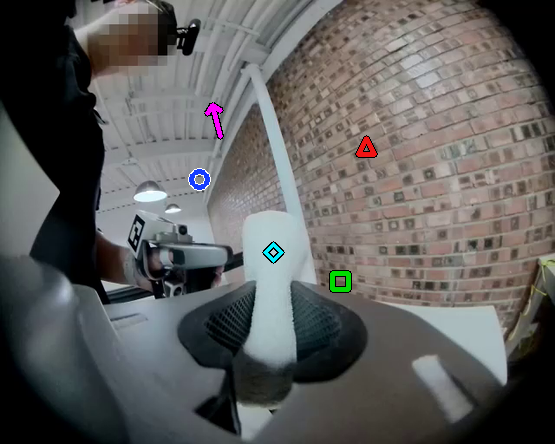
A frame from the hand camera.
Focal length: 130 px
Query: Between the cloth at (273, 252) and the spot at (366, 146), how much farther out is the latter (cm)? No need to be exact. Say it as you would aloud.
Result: forty-one centimetres
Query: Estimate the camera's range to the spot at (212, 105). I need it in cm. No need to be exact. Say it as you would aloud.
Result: one hundred seventeen centimetres
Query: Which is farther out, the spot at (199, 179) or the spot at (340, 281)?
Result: the spot at (199, 179)
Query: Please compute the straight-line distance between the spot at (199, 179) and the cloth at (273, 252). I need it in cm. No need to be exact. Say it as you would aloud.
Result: three hundred eighty-one centimetres
